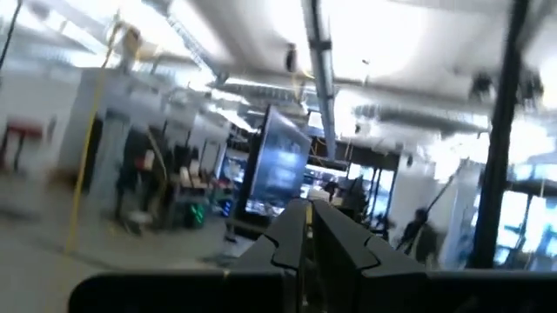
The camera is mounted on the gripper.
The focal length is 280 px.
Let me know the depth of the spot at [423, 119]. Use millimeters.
4183
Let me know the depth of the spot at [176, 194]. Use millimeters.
4506
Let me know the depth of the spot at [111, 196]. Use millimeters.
4104
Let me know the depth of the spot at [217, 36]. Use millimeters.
3673
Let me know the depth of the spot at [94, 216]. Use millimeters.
4053
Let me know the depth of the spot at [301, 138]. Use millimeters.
1622
